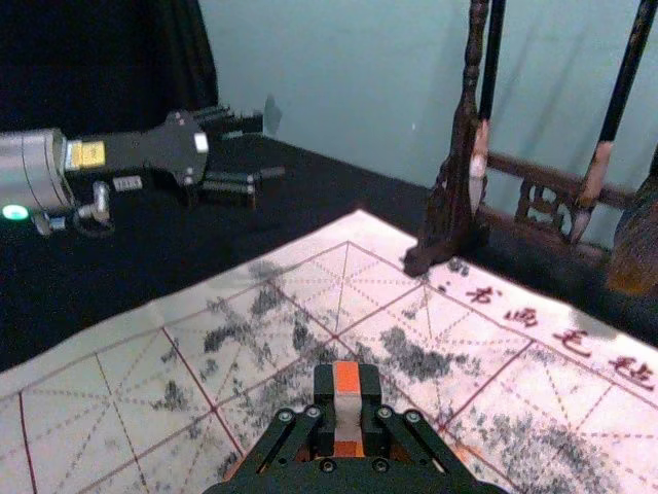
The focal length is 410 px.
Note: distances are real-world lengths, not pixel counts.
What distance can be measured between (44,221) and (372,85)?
40.8 centimetres

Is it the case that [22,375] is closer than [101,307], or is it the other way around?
[22,375]

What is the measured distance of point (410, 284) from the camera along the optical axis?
351 mm

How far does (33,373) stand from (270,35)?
58.4cm

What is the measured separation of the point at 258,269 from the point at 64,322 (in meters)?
0.17

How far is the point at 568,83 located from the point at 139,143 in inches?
14.32

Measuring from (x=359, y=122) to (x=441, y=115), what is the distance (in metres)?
0.14

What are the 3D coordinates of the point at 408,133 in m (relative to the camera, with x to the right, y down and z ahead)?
(0.105, -0.145, 0.514)

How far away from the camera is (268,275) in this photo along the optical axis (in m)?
0.38

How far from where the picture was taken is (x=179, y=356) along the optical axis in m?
0.29

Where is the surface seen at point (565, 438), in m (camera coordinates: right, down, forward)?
(0.131, 0.105, 0.220)

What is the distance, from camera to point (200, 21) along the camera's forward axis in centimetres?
79.4

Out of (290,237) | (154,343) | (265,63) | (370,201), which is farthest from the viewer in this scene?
(265,63)

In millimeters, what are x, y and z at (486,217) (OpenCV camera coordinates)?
(131, -24, 330)

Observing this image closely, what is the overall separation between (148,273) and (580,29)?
0.44 meters

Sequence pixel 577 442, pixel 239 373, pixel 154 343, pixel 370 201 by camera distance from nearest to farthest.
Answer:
pixel 577 442, pixel 239 373, pixel 154 343, pixel 370 201

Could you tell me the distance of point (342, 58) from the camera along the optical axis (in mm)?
557

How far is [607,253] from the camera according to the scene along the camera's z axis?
26.1 cm

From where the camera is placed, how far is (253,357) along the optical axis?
291mm

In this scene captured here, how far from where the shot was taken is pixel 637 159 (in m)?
0.34

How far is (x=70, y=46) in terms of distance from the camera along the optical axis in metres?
0.69

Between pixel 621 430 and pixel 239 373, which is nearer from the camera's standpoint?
pixel 621 430

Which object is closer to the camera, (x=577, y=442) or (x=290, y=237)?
(x=577, y=442)
